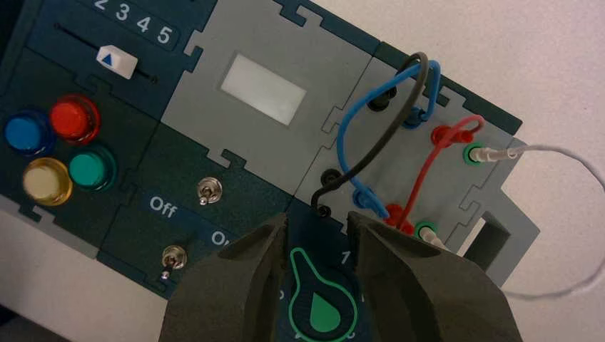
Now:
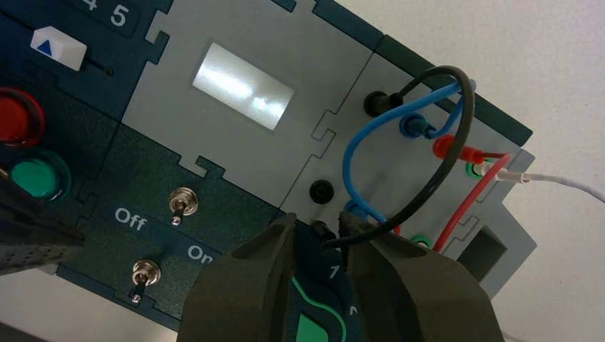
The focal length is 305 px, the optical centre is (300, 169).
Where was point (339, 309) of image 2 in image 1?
[351, 292]
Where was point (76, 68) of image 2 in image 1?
[128, 77]
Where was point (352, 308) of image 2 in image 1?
[363, 297]
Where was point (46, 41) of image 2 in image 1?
[109, 55]
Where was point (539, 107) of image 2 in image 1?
[539, 112]
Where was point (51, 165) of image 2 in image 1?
[101, 158]
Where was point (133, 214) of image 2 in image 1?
[165, 202]
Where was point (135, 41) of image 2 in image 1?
[175, 54]
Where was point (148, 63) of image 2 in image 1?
[185, 72]
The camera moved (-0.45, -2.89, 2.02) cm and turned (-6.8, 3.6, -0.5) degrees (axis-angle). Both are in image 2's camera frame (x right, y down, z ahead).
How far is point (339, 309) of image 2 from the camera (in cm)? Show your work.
Same point in image 1: (351, 292)
Lens distortion: small
Corrected for the turn = (351, 292) rotated by (6.8, -3.6, 0.5) degrees = (329, 251)
Parallax in y = 251 - 309 = -58 px
Pixels from centre = 251 - 169 = 82 px
Depth = (focal length * move down - pixels from centre * move ahead) / parallax = (305 * (-2.89) - 82 * 2.02) / (-58) = (-881.45 - 165.64) / (-58) = -1047.09 / (-58) = 18.1 cm
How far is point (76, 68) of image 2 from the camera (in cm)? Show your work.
Same point in image 1: (128, 77)
Lens distortion: small
Corrected for the turn = (128, 77) rotated by (6.8, -3.6, 0.5) degrees = (94, 29)
Parallax in y = 29 - 68 = -39 px
Pixels from centre = 29 - 169 = -140 px
Depth = (focal length * move down - pixels from centre * move ahead) / parallax = (305 * (-2.89) - (-140) * 2.02) / (-39) = (-881.45 - (-282.8)) / (-39) = -598.65 / (-39) = 15.3 cm
